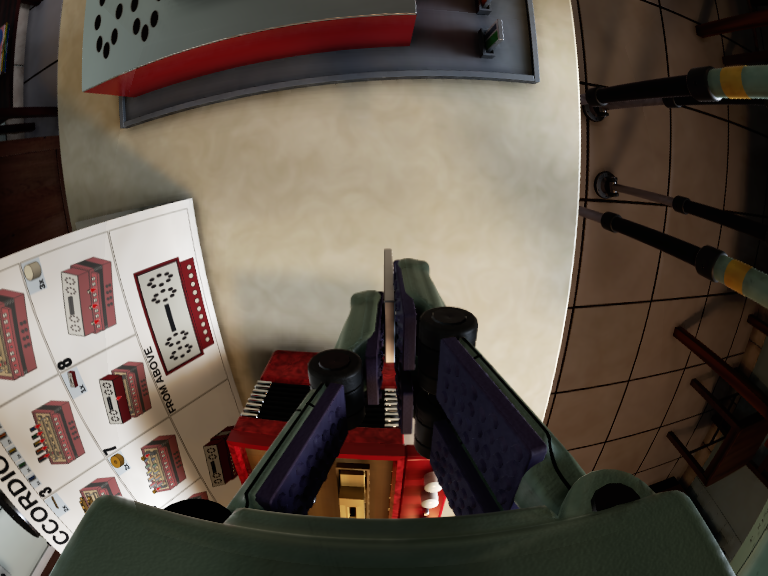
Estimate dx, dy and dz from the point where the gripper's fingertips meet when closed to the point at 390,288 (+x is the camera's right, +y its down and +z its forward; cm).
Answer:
(0.0, -1.5, 0.4)

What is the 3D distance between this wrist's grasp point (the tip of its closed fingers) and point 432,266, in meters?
0.224

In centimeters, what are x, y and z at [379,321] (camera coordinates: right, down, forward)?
(-0.1, 1.1, 11.7)

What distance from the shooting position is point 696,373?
1.371 m

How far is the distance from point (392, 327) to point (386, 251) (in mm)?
61

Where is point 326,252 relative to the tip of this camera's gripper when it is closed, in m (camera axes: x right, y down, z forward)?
(-0.058, -0.050, 0.212)

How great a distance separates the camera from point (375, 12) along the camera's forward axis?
187 millimetres

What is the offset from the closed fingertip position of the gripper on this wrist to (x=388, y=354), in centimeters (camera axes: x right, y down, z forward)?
(0.0, 0.9, 0.2)

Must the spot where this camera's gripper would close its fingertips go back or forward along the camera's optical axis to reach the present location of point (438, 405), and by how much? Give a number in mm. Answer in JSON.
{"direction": "back", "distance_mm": 35}

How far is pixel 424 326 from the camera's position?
8.5 centimetres

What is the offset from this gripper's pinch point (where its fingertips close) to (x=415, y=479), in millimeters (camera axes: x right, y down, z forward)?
(25, 148, 144)

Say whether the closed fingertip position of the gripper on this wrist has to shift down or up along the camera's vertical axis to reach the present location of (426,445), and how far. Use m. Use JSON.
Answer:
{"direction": "down", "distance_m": 0.031}

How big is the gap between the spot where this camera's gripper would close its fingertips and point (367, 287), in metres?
0.226

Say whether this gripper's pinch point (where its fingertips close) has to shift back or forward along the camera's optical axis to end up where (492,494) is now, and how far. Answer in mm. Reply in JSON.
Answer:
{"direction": "back", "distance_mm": 63}

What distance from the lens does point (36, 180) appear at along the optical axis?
0.799 metres

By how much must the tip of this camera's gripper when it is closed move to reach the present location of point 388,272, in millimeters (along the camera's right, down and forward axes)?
(0, -22, 20)

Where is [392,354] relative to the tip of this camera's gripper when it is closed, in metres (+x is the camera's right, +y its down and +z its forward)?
(0.001, 0.009, 0.002)

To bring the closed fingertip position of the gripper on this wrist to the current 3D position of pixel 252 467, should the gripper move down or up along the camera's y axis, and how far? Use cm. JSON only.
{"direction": "down", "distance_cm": 14.3}

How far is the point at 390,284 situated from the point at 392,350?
0.083ft
